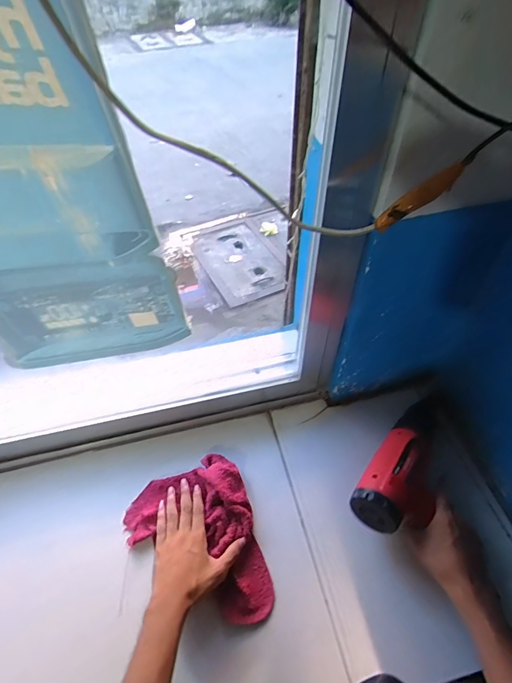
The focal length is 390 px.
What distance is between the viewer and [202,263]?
236.3 centimetres

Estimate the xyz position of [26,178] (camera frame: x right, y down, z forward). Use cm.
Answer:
(-19.9, -14.1, 33.7)

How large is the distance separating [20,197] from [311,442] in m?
0.554

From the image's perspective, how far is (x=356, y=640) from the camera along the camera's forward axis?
0.500 m

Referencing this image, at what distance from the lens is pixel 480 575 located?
49.7 centimetres

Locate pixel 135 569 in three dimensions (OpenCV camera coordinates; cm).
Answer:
(-17.3, 32.9, 56.1)

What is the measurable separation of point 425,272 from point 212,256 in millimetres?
1952

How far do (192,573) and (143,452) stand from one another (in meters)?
0.266

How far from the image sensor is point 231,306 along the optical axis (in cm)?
220.5

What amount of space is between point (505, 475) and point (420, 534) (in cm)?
16.5

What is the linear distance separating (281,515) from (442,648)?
25.1cm

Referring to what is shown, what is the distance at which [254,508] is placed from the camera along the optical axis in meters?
0.611

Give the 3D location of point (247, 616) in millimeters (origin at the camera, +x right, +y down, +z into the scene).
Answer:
(-11, 367, 519)

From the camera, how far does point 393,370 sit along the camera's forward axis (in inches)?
27.85

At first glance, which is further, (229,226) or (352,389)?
(229,226)

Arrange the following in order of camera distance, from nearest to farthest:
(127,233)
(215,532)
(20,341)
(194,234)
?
(127,233) → (20,341) → (215,532) → (194,234)

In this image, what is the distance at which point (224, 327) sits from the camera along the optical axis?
2039mm

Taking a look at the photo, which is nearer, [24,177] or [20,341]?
[24,177]

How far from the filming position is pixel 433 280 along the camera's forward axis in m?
0.583

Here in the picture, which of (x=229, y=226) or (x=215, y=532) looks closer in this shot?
(x=215, y=532)

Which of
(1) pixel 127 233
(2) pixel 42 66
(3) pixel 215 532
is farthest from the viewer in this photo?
(3) pixel 215 532

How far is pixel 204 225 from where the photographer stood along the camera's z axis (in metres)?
2.789

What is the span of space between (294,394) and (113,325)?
35.6cm
